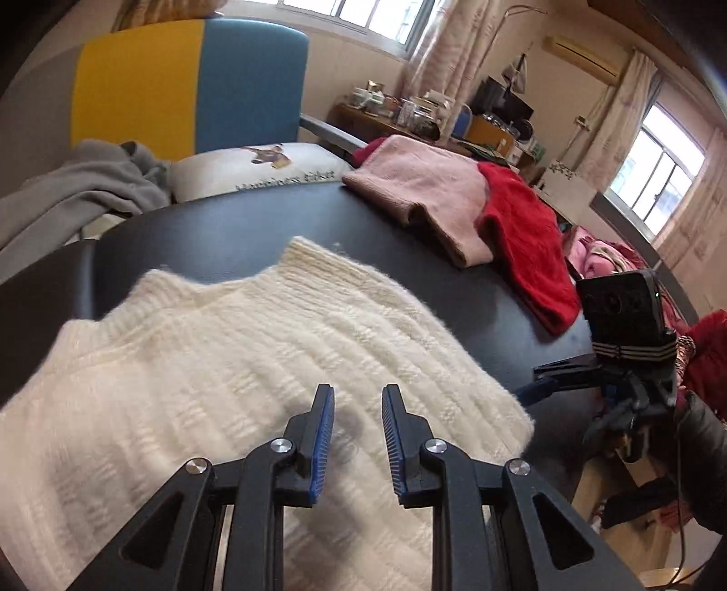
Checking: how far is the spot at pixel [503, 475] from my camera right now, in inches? Approx. 2.6 inches
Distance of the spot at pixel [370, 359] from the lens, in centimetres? Approx. 17.8 centimetres
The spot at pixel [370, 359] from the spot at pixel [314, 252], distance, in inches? Approx. 4.3 inches
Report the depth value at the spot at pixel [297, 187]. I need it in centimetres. Approx. 39.0 centimetres
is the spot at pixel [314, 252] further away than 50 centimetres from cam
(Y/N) N
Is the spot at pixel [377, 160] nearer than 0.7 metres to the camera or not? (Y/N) Y
